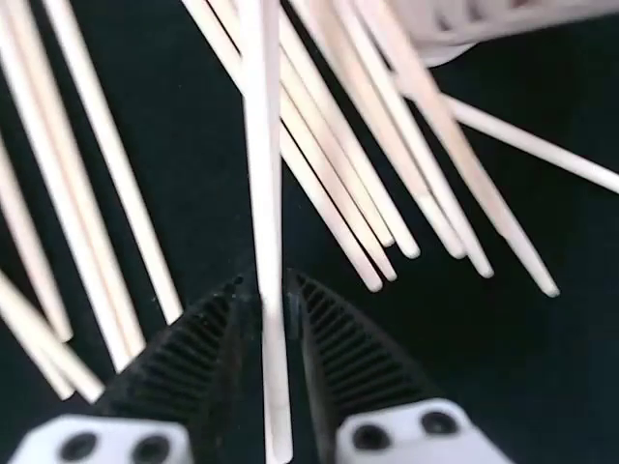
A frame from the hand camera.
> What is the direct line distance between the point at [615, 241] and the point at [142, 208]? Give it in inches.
around 6.8 inches
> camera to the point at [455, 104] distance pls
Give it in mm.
around 141 millimeters
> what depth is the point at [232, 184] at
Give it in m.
around 0.144 meters
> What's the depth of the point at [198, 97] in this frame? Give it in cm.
around 13.5 centimeters
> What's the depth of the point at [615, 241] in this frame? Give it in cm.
around 16.6 centimeters
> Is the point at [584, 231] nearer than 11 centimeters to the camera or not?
no
